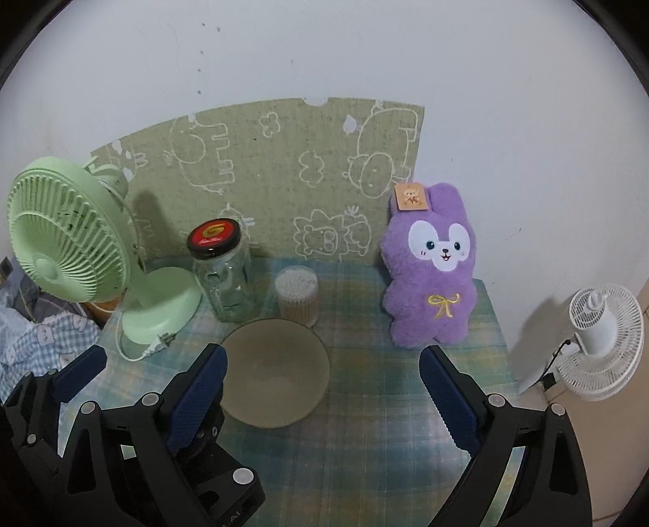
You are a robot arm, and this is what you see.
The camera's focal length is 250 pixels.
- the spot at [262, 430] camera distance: 24.4 cm
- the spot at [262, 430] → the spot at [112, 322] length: 35.7 cm
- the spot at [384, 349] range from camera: 32.2 cm
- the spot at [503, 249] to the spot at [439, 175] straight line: 20.4 cm
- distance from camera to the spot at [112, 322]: 34.4 cm
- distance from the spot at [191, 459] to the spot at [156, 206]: 45.6 cm
